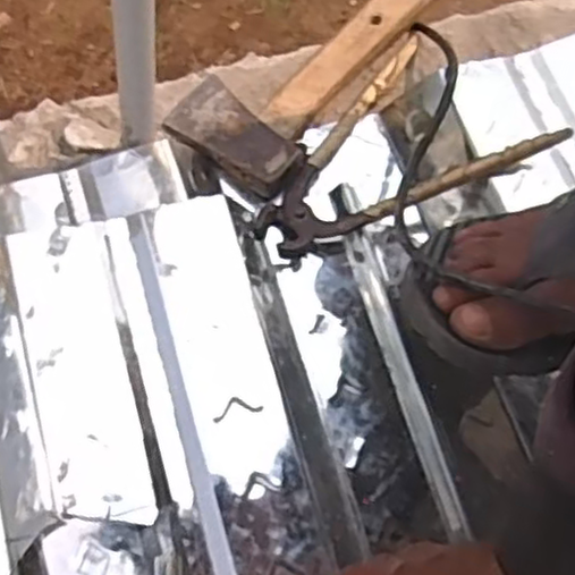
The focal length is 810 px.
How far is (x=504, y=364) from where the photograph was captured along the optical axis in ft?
1.52

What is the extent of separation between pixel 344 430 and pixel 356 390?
0.03 m

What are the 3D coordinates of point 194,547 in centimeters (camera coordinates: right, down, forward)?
(-5.1, 13.9, 45.2)

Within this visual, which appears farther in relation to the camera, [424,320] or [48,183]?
[48,183]

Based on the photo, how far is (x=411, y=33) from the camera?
2.052ft

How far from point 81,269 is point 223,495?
0.506 ft

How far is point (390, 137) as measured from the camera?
1.999ft

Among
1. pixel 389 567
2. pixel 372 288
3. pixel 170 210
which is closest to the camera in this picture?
pixel 389 567

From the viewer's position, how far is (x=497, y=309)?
1.493 ft

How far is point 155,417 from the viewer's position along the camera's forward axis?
0.47 m

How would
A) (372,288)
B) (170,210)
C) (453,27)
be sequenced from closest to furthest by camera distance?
1. (170,210)
2. (372,288)
3. (453,27)

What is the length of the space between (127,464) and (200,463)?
0.04 metres

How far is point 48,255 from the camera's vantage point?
1.568ft

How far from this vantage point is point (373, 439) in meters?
0.53

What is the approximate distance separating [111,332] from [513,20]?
40.0 centimetres

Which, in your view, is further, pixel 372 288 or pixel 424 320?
pixel 372 288

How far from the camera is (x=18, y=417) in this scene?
1.510 ft

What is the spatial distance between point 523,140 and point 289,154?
0.509ft

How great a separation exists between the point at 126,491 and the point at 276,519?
8.3 cm

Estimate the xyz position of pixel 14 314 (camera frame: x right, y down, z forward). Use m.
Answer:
(-0.160, 0.016, 0.466)

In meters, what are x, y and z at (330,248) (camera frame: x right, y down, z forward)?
(0.029, -0.028, 0.573)

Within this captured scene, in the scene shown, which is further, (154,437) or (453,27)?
(453,27)

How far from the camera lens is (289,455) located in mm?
474
